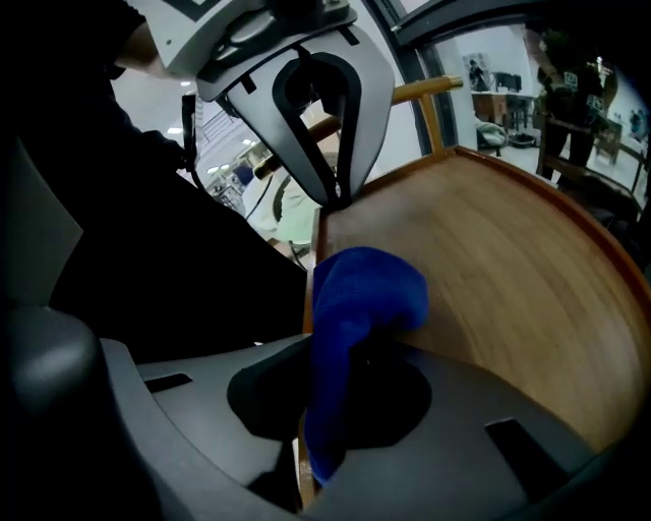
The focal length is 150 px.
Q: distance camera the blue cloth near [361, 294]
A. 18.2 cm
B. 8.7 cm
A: B
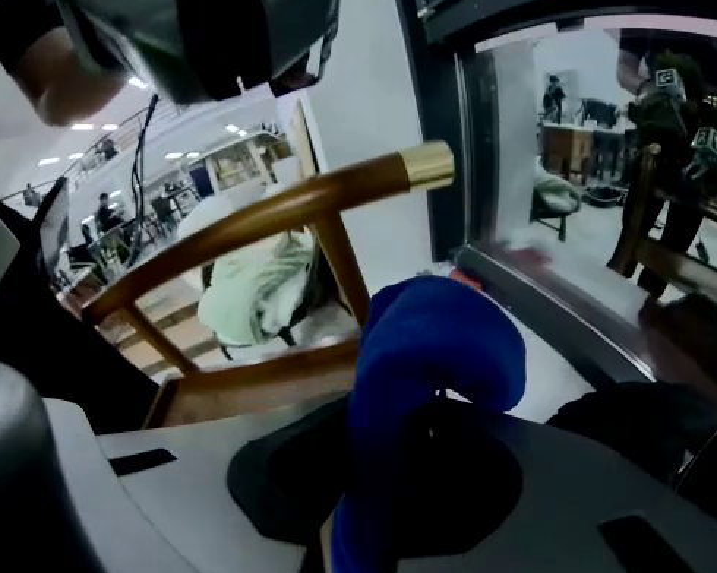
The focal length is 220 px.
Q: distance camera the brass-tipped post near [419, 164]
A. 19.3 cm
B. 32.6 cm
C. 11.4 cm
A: C
